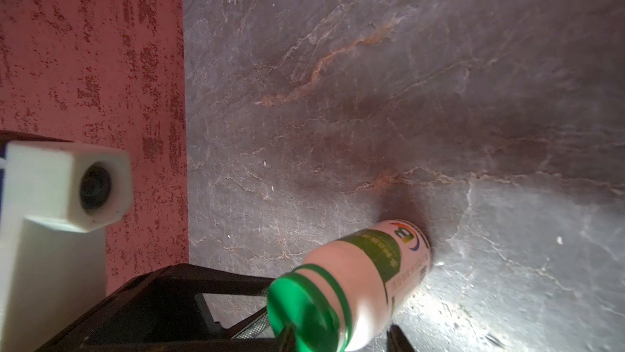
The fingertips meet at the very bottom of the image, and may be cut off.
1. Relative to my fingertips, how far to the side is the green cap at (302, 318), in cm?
1.3 cm to the left, roughly.
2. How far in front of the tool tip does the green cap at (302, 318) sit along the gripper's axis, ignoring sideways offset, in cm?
0.7 cm.
